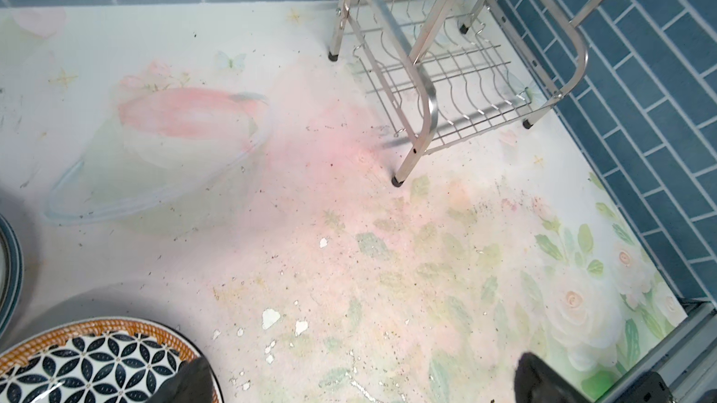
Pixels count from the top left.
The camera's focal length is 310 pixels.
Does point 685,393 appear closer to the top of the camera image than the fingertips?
no
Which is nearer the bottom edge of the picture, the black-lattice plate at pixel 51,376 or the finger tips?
the black-lattice plate at pixel 51,376
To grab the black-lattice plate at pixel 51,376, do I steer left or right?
left
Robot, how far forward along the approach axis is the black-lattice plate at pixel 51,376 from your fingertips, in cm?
9.9 cm
